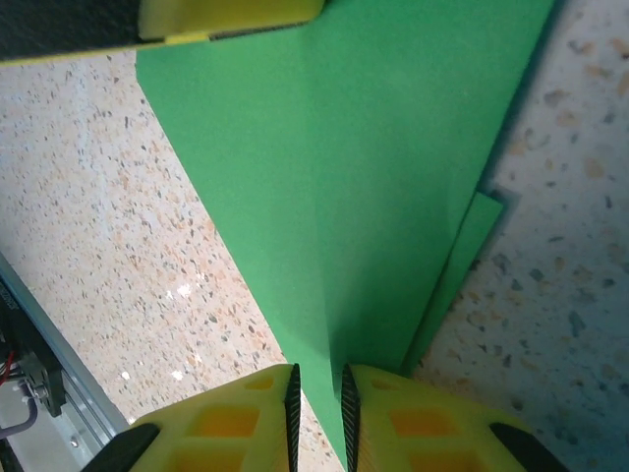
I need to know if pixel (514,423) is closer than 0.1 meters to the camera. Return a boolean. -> True
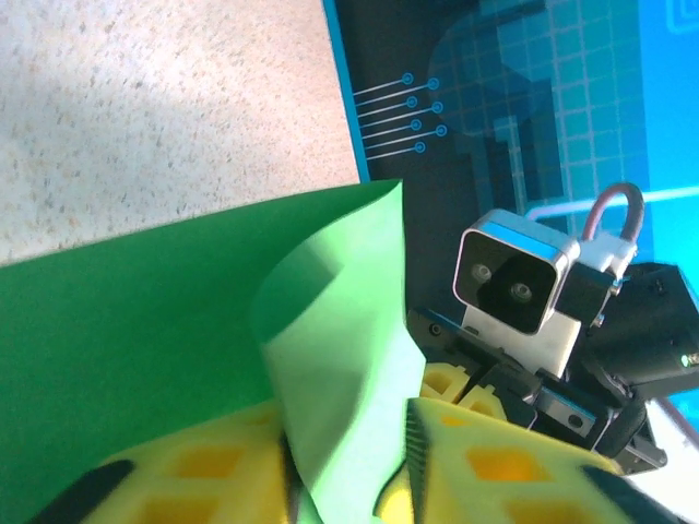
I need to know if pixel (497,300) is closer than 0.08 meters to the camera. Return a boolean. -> False
